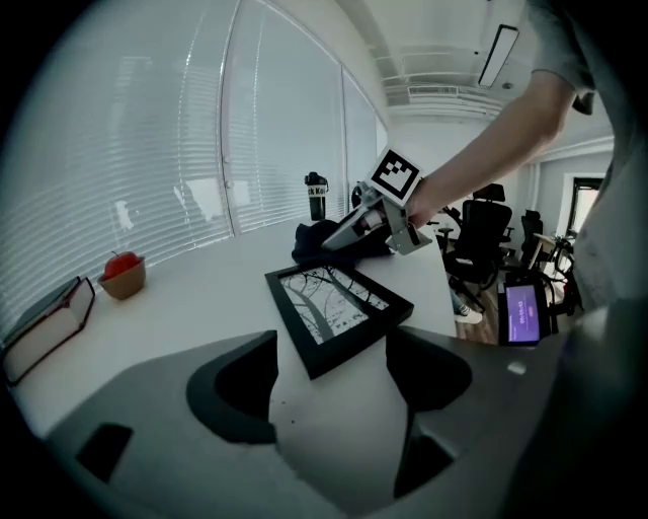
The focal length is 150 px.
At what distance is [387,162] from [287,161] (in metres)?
0.697

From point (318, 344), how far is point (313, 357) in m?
0.012

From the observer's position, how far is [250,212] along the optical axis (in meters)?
0.603

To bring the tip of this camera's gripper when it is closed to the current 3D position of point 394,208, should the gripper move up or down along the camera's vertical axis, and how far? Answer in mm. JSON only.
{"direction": "up", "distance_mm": 120}

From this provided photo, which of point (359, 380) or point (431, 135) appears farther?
point (431, 135)

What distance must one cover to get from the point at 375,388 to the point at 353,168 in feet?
5.096

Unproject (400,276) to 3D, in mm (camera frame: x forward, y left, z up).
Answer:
(210, -109, -29)

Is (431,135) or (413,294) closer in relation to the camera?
(413,294)

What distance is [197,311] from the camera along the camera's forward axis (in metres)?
0.150

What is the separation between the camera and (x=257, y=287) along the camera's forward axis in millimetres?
202

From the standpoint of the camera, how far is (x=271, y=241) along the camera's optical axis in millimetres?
418

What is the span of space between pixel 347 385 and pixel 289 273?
160 mm

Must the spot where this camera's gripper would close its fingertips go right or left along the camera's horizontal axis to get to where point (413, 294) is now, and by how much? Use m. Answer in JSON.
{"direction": "right", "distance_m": 0.099}

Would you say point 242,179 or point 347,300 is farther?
point 242,179

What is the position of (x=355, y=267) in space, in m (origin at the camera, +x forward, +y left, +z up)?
(0.248, -0.049, -0.017)

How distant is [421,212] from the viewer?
0.664 ft

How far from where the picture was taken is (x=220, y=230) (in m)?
0.510

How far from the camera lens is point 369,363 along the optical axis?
3.83 inches

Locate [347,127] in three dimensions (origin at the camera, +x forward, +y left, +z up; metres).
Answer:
(1.101, -0.193, 1.142)

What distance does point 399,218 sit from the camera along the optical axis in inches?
7.84

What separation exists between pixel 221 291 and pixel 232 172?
52.9 cm

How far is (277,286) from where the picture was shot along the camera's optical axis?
0.599 feet

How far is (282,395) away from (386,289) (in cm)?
13.9

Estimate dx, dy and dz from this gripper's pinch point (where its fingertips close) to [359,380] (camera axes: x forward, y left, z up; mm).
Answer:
(-24, -15, -31)

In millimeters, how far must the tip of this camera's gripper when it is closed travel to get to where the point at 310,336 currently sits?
26

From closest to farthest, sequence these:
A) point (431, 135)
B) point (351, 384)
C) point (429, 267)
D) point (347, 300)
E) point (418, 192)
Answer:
1. point (351, 384)
2. point (347, 300)
3. point (418, 192)
4. point (429, 267)
5. point (431, 135)

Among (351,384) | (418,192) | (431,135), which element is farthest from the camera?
(431,135)
